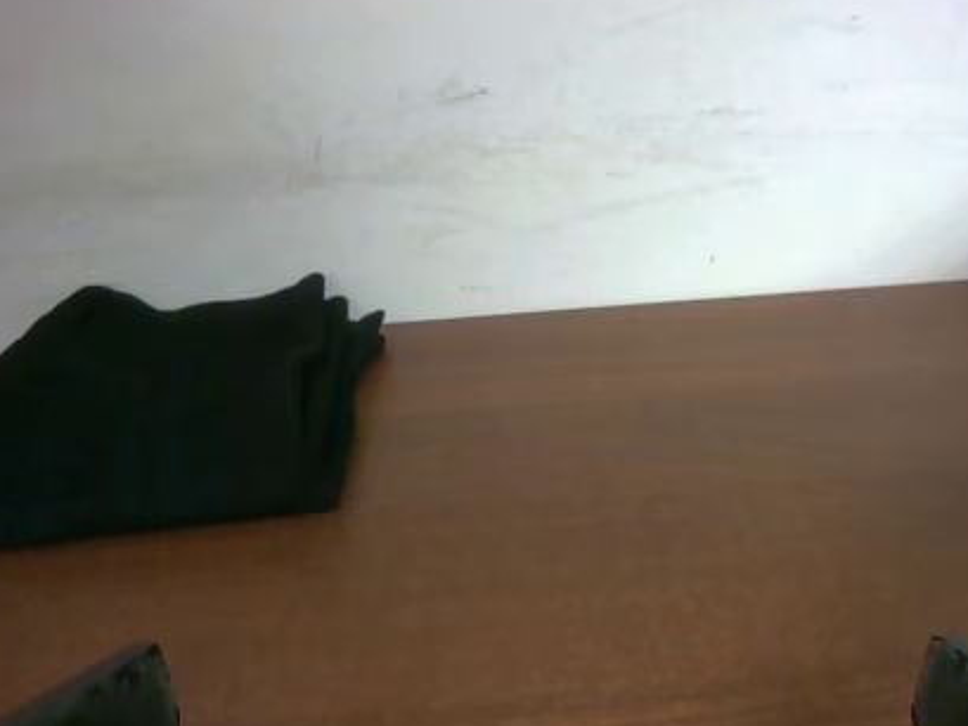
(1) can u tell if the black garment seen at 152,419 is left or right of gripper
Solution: Left
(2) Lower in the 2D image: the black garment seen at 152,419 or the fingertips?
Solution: The fingertips
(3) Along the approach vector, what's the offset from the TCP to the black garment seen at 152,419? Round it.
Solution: 35 cm
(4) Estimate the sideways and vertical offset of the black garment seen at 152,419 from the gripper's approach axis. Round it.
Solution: Left 25 cm, down 14 cm
